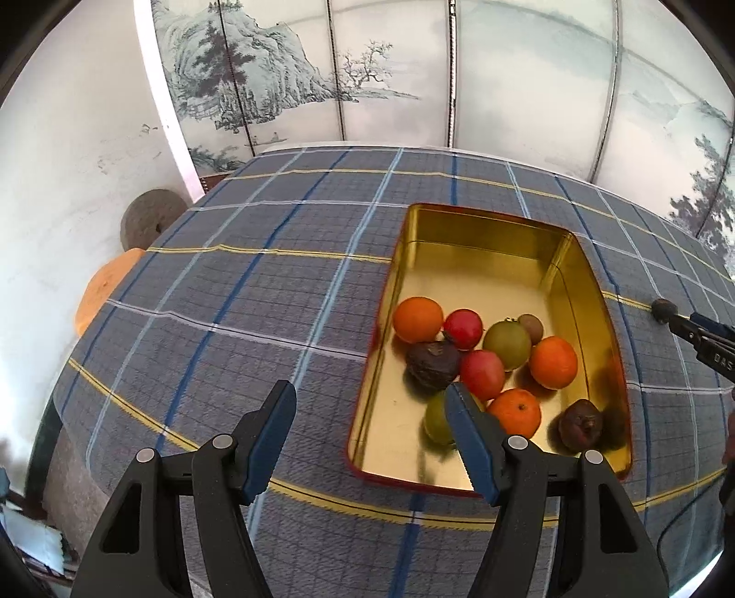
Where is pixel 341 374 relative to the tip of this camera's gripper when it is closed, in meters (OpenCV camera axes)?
(-0.020, 0.012, 0.073)

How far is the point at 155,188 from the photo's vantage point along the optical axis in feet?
3.726

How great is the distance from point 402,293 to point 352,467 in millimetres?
157

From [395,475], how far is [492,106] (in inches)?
35.09

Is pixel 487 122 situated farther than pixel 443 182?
Yes

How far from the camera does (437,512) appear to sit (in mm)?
138

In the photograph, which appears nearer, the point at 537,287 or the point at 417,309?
the point at 417,309

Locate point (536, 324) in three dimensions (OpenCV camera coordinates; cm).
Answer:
(13.2, 1.0, 19.3)

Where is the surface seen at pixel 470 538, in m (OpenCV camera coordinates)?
(0.063, 0.139, 0.123)

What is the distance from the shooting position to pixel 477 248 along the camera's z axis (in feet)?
0.901

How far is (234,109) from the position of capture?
0.960 meters

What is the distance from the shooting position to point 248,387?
7.87 inches

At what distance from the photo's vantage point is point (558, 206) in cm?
33.9

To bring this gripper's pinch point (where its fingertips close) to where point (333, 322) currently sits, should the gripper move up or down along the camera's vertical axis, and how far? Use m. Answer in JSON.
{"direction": "up", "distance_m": 0.026}

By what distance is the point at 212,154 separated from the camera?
1.189 metres

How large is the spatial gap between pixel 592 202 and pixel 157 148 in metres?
1.861

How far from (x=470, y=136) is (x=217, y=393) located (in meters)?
0.893

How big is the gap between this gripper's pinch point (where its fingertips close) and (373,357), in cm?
4.1

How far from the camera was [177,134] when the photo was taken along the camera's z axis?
42.40 inches

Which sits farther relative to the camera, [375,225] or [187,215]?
[187,215]

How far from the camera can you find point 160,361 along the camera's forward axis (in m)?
0.216

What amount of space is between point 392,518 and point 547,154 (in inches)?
37.57

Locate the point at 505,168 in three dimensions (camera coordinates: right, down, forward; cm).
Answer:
(24.8, -26.0, 42.2)

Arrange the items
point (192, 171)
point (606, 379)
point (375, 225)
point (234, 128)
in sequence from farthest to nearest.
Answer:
point (192, 171) > point (234, 128) > point (375, 225) > point (606, 379)

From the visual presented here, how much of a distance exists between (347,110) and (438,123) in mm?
392

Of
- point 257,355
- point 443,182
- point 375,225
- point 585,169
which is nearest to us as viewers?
point 257,355

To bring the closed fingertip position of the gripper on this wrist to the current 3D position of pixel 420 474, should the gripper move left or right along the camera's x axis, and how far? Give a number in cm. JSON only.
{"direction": "right", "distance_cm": 3.2}
